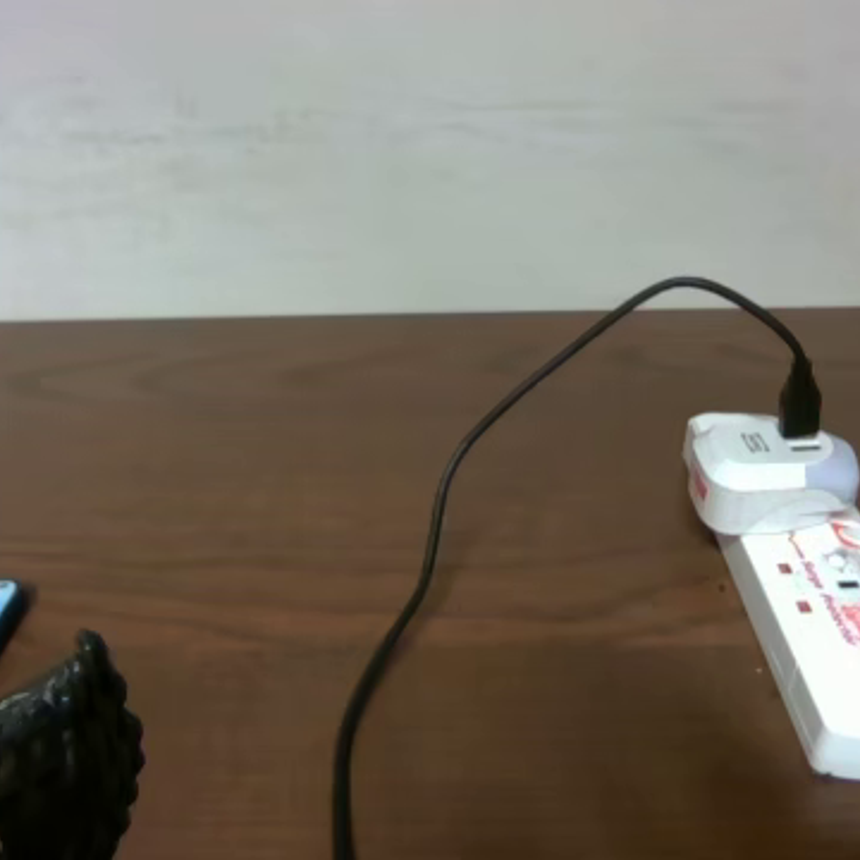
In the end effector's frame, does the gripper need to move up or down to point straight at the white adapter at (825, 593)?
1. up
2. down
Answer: 2
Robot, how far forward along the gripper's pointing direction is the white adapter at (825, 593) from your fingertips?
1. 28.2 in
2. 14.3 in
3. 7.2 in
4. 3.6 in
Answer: 3
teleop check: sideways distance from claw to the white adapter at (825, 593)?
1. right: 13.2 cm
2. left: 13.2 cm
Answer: 1
